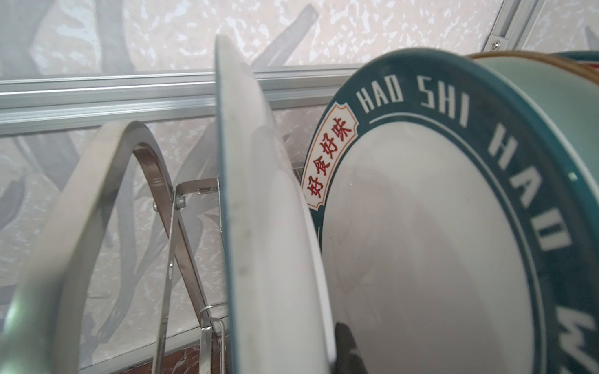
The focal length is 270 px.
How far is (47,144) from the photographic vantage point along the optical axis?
258 mm

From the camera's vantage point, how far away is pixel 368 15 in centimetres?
28.9

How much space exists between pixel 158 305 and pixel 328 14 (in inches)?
17.40

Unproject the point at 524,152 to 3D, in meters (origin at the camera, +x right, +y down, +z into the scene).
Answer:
(0.060, -0.009, 0.070)

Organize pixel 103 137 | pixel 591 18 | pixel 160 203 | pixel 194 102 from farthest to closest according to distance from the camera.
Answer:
pixel 591 18, pixel 194 102, pixel 160 203, pixel 103 137

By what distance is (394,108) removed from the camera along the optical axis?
0.134 metres

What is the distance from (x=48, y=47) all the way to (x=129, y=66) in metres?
0.052

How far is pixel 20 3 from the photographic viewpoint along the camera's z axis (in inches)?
7.89

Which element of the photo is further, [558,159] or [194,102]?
[194,102]

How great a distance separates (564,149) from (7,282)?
48.0cm

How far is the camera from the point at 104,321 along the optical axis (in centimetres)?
41.3

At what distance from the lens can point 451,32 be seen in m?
0.335

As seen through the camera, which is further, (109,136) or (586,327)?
(109,136)

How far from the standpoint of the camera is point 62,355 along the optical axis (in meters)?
0.074

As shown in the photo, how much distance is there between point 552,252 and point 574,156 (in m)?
0.023

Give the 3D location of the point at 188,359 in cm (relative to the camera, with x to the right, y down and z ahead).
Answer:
(-16.9, 24.8, 44.1)

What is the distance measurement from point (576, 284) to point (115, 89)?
0.928ft

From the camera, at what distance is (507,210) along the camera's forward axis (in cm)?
8.2

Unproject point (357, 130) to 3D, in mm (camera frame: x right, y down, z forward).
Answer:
(36, -32, 168)

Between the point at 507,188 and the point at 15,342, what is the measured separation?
5.37 inches

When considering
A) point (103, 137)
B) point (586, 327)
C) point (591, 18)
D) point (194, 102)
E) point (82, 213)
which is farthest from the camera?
point (591, 18)

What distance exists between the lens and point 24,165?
10.34 inches

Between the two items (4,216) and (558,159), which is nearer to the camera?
(558,159)
